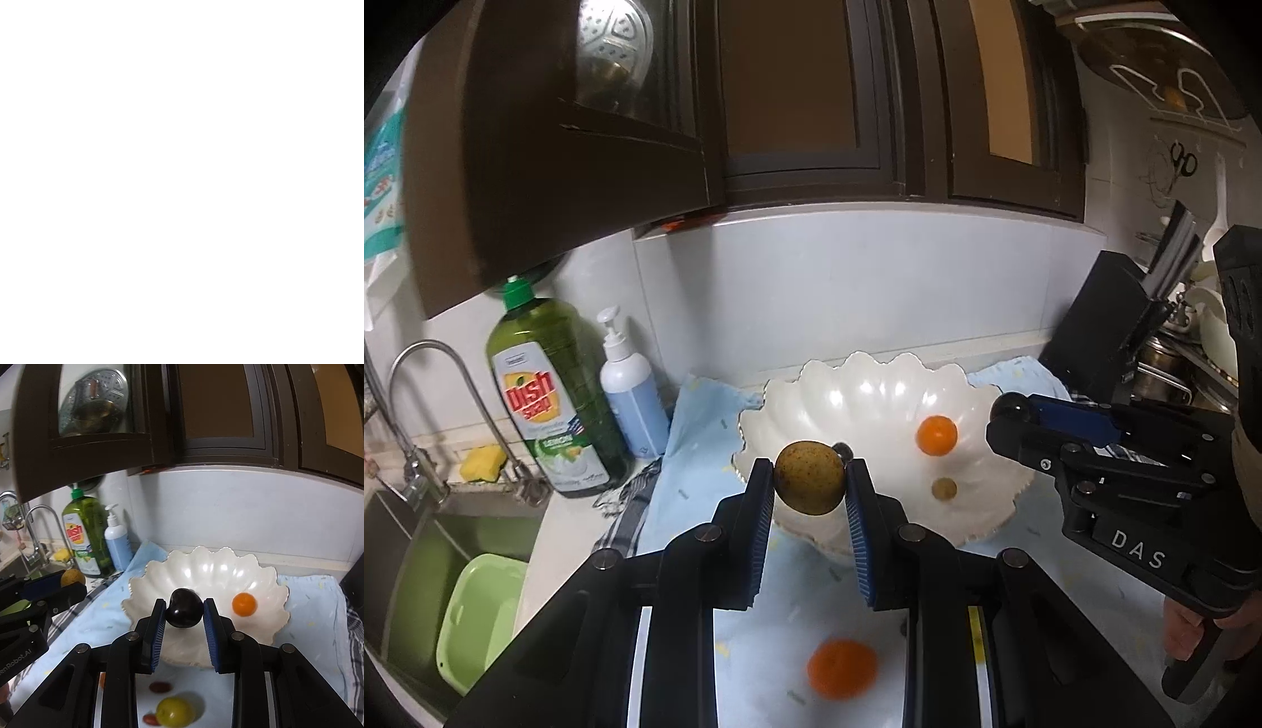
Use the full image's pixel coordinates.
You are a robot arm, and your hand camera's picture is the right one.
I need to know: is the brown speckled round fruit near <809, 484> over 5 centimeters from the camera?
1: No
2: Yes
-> 2: Yes
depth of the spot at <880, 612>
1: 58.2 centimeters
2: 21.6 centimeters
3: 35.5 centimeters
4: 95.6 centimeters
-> 2: 21.6 centimeters
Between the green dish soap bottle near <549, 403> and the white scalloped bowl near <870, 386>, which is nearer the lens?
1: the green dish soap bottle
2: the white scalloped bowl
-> 1: the green dish soap bottle
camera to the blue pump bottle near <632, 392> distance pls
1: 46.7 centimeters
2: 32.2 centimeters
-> 2: 32.2 centimeters
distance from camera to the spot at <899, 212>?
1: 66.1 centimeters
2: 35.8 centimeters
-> 2: 35.8 centimeters
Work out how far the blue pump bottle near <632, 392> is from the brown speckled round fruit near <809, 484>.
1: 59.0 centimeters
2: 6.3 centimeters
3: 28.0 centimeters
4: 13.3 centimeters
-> 3: 28.0 centimeters
